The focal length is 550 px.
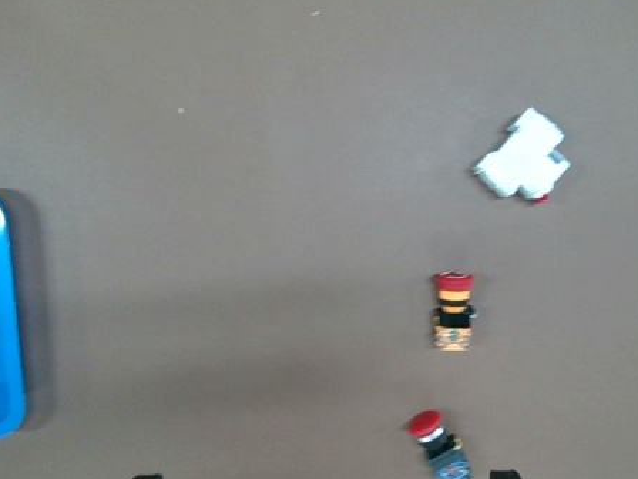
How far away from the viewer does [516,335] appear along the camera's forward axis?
22.11 inches

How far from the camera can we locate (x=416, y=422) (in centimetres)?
56.7

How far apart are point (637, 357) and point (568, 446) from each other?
0.121 metres

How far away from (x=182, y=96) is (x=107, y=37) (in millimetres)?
96

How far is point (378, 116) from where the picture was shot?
56.7 cm

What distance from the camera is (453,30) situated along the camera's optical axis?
0.554 meters

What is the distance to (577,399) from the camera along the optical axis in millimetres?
558

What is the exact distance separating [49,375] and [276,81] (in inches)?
15.83

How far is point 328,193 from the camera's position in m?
0.576

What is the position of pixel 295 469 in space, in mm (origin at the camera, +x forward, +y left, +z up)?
(594, 26, -254)

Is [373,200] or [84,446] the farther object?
[84,446]

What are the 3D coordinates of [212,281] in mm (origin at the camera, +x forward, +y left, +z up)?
(593, 111, -45)

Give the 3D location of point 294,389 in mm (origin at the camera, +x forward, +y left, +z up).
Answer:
(590, 26, -163)

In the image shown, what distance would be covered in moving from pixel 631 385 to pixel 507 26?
394 millimetres

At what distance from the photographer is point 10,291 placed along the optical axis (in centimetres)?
58.1

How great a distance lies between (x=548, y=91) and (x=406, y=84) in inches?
5.64

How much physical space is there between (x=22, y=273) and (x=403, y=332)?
41.4cm

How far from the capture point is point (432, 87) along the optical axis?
22.02 inches

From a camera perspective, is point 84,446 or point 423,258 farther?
point 84,446

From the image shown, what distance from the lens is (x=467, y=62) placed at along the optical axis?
55.4 centimetres
